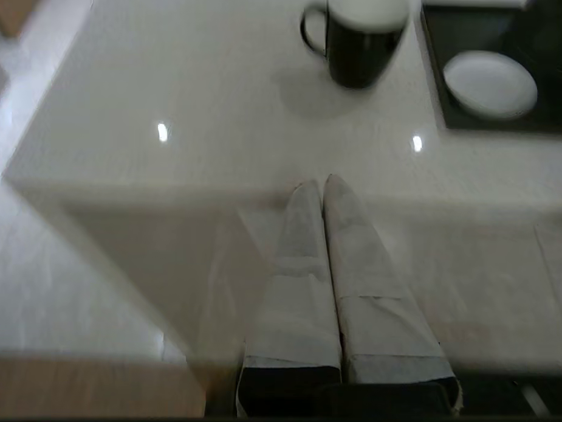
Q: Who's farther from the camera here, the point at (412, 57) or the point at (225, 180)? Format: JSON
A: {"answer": "point at (412, 57)"}
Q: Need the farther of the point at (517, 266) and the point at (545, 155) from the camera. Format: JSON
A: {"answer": "point at (517, 266)"}
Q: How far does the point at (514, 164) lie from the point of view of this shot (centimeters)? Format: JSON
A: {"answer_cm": 43.8}
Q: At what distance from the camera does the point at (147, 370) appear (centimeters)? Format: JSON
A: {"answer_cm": 105.5}
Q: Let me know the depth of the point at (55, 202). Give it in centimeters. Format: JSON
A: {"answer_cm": 46.2}
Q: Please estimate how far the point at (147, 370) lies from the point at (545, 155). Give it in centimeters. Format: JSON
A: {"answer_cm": 102.1}
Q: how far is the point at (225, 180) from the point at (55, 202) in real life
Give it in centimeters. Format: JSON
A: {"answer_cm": 20.6}
